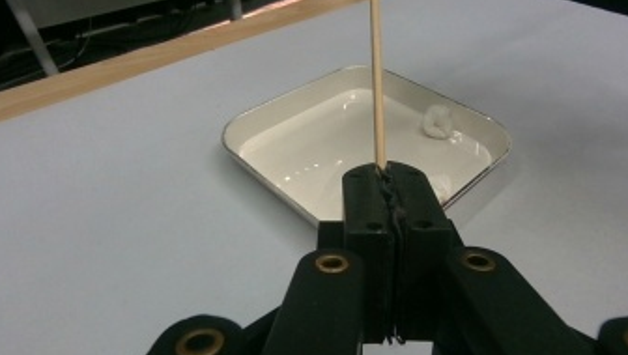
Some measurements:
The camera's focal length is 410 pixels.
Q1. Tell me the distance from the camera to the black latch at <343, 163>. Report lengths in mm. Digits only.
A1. No black latch in this image.

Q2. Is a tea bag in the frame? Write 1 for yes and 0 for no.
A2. 0

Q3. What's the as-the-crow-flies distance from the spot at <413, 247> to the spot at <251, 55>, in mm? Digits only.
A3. 350

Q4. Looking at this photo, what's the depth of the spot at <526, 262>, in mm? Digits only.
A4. 206

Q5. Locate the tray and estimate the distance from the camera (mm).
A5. <264, 144>, 284 mm

